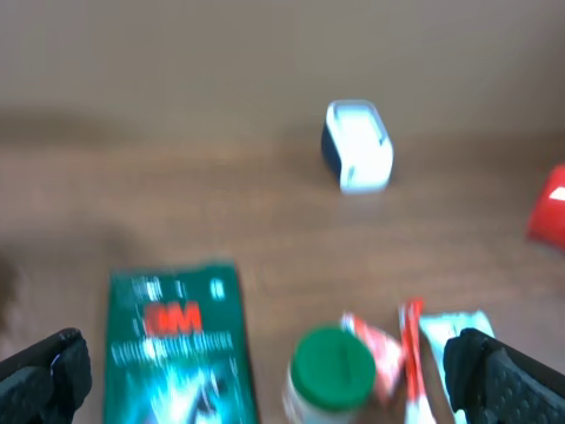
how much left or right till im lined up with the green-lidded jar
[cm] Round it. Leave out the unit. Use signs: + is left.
-5
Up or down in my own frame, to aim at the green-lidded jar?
down
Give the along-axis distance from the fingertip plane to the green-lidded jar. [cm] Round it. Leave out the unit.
14
